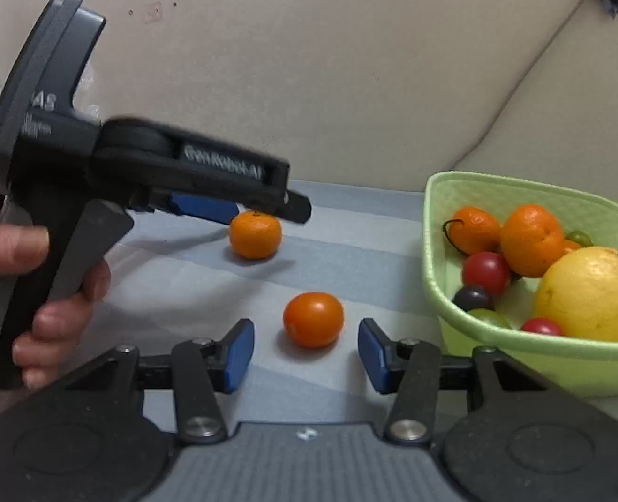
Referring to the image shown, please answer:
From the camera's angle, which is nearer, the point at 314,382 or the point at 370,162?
the point at 314,382

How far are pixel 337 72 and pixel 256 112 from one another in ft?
0.34

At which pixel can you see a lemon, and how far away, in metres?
(591, 295), 0.113 metres

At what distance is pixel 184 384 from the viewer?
72mm

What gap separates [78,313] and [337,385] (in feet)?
0.40

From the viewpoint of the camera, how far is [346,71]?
1.007 feet

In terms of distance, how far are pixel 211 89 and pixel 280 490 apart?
40.2 cm

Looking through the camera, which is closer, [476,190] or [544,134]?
[476,190]

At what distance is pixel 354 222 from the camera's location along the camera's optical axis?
11.39 inches

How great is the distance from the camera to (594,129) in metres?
0.24

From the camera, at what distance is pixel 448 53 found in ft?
0.87

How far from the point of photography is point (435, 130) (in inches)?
12.24

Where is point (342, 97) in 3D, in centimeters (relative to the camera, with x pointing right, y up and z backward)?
(3.4, 15.3, -32.3)

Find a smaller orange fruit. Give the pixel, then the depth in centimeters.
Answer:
[313,319], 16.2 centimeters

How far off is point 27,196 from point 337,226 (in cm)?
22.4

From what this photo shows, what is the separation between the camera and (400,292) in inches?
8.11

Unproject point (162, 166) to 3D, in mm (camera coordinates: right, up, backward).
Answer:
(-51, 29, -111)

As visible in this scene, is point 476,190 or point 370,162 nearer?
point 476,190

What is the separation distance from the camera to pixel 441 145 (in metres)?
0.32

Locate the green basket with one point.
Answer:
[543,365]
